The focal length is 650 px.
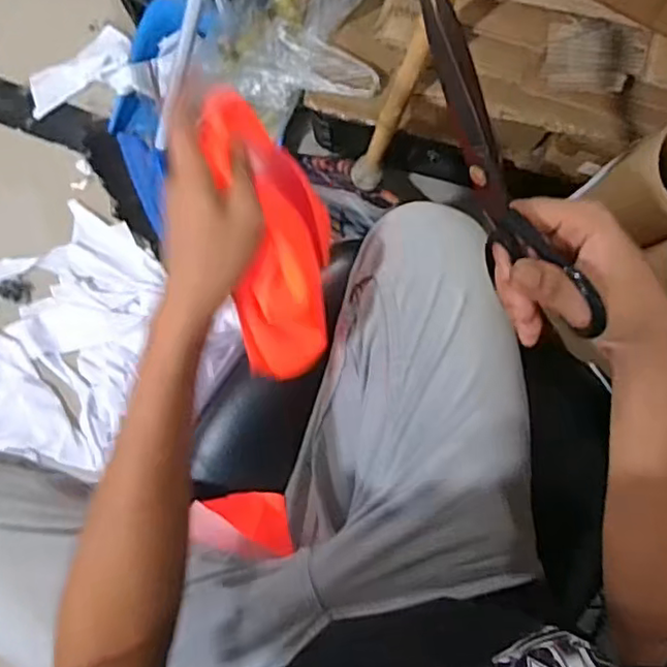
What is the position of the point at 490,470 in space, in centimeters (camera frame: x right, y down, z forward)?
(13.3, 11.6, 54.0)

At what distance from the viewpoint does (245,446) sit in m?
0.69

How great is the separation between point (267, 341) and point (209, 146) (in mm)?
140

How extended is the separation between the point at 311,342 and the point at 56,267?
29.33 inches

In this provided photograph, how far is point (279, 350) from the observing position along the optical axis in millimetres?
484

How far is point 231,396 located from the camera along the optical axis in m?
0.69

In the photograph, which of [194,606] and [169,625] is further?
[194,606]

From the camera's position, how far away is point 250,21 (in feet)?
3.08

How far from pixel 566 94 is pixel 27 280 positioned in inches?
33.67

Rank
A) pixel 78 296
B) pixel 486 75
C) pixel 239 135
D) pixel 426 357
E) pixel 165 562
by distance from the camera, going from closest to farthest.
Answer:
pixel 165 562 < pixel 239 135 < pixel 426 357 < pixel 486 75 < pixel 78 296

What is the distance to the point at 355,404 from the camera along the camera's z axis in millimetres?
586

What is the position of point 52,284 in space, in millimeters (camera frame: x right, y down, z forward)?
(-454, -79, 1077)

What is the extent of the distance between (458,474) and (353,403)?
0.11 metres

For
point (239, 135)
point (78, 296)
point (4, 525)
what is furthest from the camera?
point (78, 296)

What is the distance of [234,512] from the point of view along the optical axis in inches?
26.56

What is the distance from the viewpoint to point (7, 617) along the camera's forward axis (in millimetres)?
571

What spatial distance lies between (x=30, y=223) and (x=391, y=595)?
2.857 feet

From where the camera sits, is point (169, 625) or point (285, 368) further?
point (285, 368)

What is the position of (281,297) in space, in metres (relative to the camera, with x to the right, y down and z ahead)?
(-0.036, -0.025, 0.453)

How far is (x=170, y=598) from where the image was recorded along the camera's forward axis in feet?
1.41

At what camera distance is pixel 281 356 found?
0.49 metres

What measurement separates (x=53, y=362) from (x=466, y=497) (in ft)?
2.55

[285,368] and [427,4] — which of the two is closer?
[427,4]
